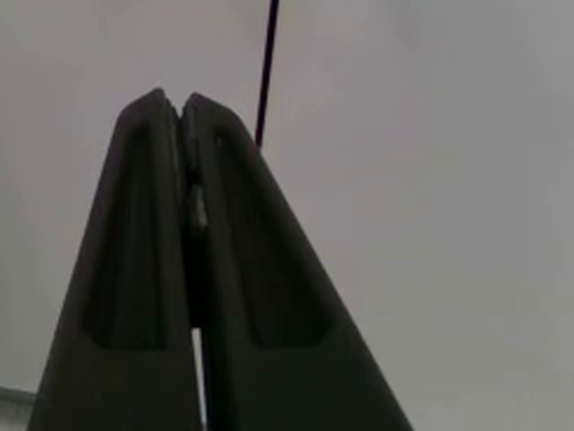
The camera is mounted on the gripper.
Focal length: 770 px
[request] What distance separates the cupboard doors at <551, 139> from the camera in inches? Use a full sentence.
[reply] The cupboard doors at <551, 139> lies at roughly 17.7 inches from the camera.
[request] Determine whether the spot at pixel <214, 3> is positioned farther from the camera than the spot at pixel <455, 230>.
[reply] no
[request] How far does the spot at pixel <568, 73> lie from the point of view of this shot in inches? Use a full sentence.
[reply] The spot at pixel <568, 73> sits 16.5 inches from the camera.
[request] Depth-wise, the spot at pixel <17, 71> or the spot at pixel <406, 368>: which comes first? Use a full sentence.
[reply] Comparing how far the spot at pixel <17, 71> and the spot at pixel <406, 368> are from the camera, the nearer is the spot at pixel <17, 71>.
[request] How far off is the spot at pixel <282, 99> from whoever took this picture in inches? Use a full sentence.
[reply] The estimated depth of the spot at pixel <282, 99> from the camera is 17.1 inches.
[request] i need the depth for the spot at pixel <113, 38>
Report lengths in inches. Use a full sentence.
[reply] The spot at pixel <113, 38> is at a depth of 16.2 inches.
